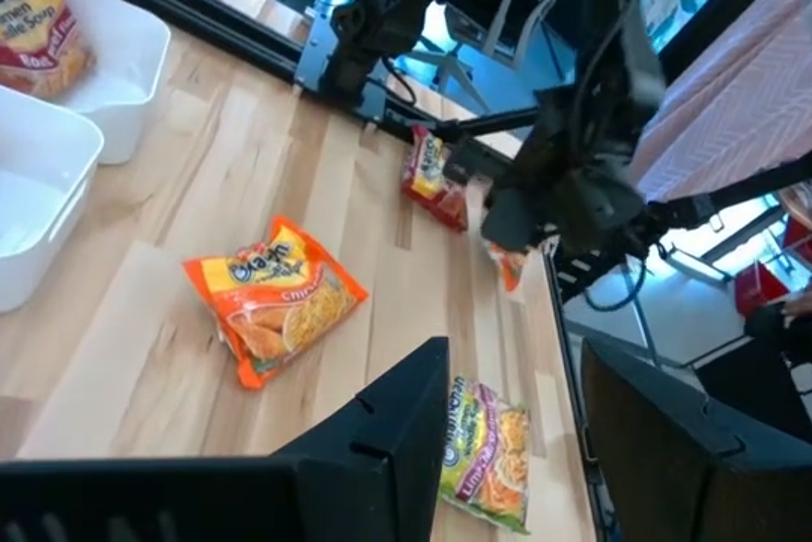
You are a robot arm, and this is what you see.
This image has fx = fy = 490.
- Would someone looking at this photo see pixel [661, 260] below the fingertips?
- No
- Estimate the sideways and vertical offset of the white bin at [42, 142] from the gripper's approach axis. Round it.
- Left by 33cm, then up by 3cm
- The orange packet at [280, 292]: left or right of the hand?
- Left
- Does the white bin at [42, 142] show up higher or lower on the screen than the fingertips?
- Higher
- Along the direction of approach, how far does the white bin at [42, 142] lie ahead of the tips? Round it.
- 28cm
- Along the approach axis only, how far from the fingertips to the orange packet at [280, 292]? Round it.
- 29cm
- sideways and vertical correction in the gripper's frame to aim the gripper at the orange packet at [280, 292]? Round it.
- Left by 17cm, then down by 10cm
